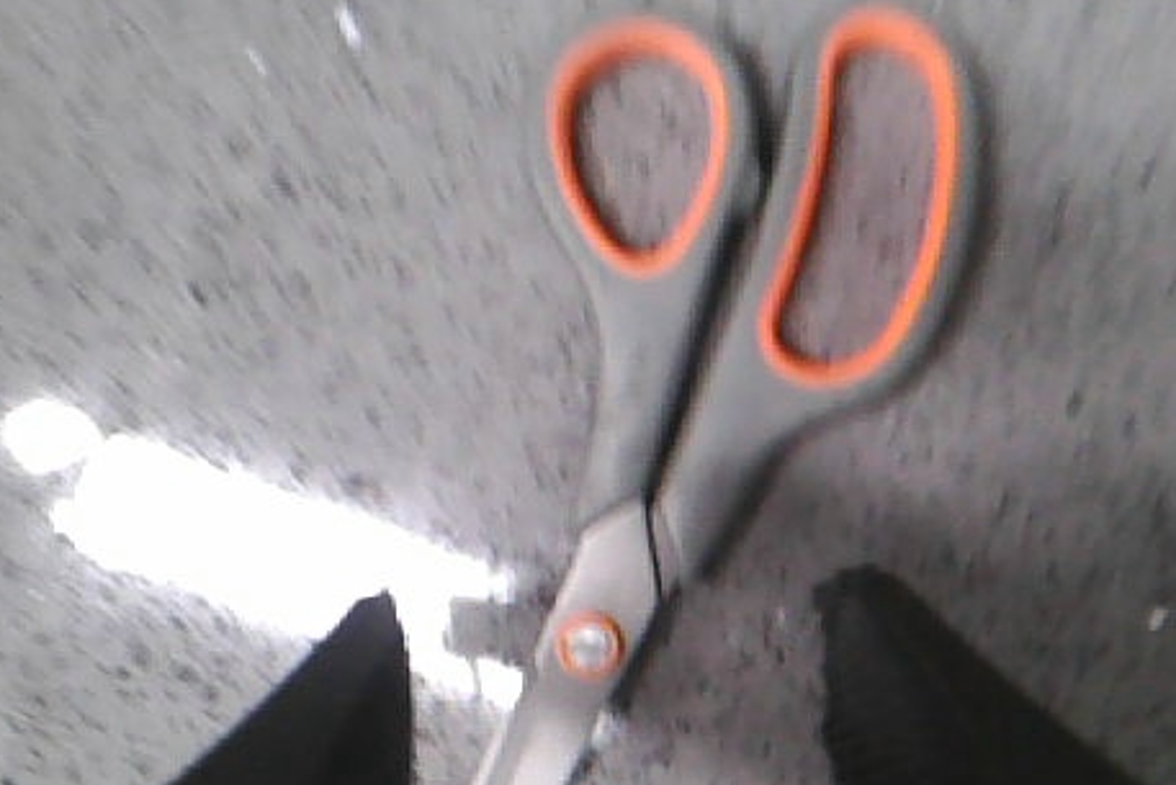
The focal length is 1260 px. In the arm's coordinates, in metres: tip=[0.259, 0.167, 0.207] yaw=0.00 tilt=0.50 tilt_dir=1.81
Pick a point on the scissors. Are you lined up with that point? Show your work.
Scissors: pixel (708, 389)
Where the gripper would land: (706, 593)
Offset right in the image: about 0.002 m
Offset up in the image: about 0.033 m
Image right, in the arm's axes = (cos(yaw), sin(yaw)) = (cos(0.00), sin(0.00)) = (1.000, 0.000)
Image up, in the arm's axes = (-sin(yaw), cos(yaw)) = (0.000, 1.000)
Move = offset right * image right + offset up * image up = 0.002 * (1.000, 0.000) + 0.033 * (0.000, 1.000) = (0.002, 0.033) m
New position = tip + move = (0.259, 0.167) + (0.002, 0.033) = (0.261, 0.200) m
Length of the move = sqrt(0.002^2 + 0.033^2) = 0.033 m
Lined up (within 0.02 m)? 0.033 >= 0.02, so no
